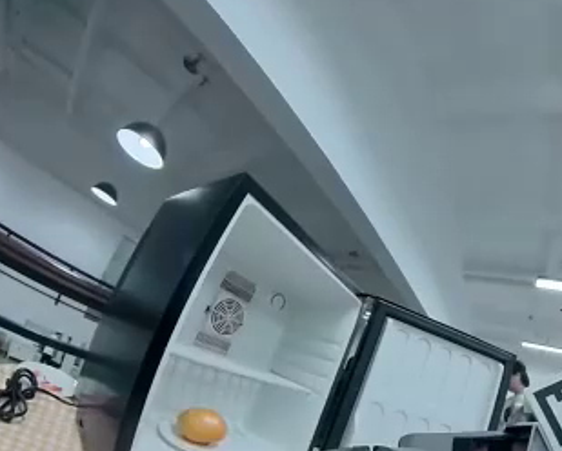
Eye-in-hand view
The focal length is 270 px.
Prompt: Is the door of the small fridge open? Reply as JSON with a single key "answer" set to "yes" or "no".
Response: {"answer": "yes"}

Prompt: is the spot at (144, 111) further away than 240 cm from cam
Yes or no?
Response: yes

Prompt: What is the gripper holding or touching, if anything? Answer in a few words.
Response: nothing that can be seen

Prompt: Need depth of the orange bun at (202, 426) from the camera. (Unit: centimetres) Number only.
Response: 41.2

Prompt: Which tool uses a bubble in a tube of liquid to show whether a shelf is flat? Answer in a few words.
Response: a spirit level

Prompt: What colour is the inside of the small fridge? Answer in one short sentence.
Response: The inside of the fridge is white.

